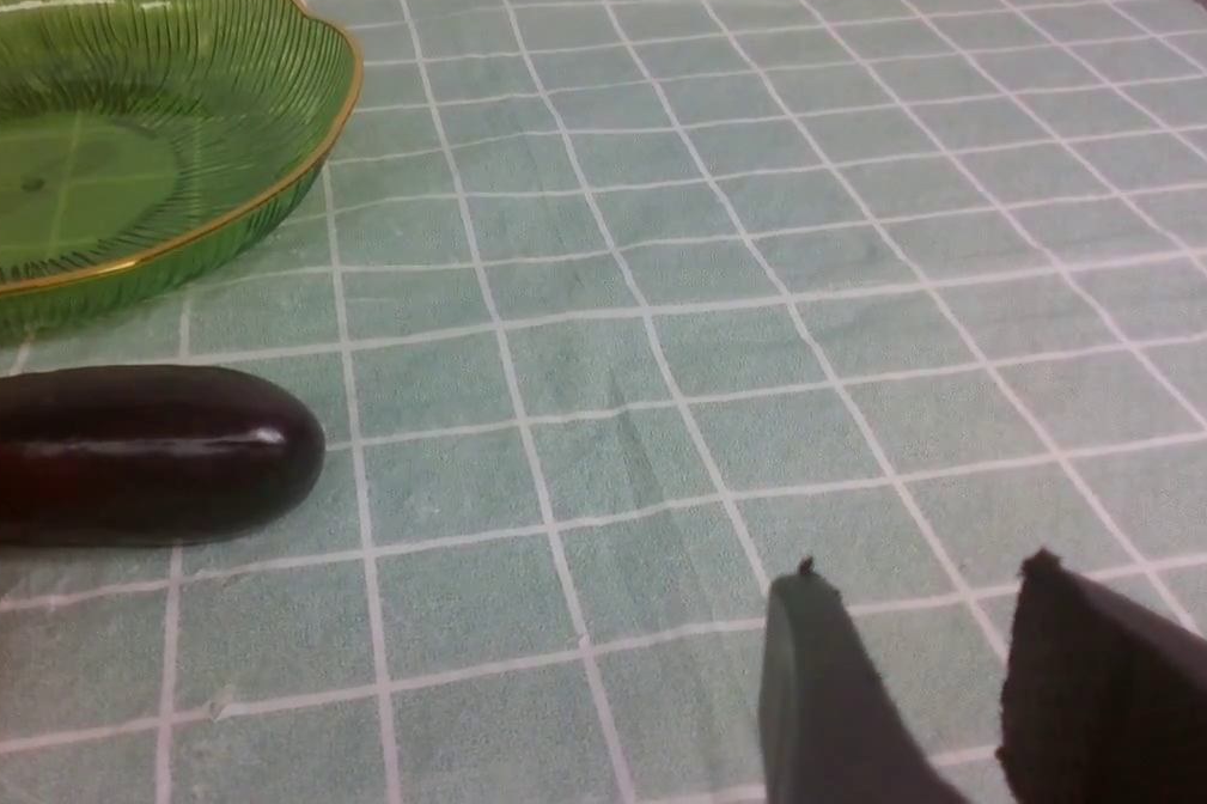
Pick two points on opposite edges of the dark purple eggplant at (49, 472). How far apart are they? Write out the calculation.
True size ~ 4.4 cm
Edges: (48, 372), (50, 546)
Apparent size = sqrt((50 - 48)**2 + (546 - 372)**2) = 174 px
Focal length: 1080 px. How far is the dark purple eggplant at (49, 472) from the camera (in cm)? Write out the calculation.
Depth = focal length * true size / apparent size = 1080 * 4.4 / 174 = 27.3 cm
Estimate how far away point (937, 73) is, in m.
0.48
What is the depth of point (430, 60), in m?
0.49
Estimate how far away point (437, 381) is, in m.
0.33
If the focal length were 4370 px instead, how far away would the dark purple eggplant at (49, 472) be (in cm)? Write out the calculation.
Depth = focal length * true size / apparent size = 4370 * 4.4 / 174 = 110.5 cm
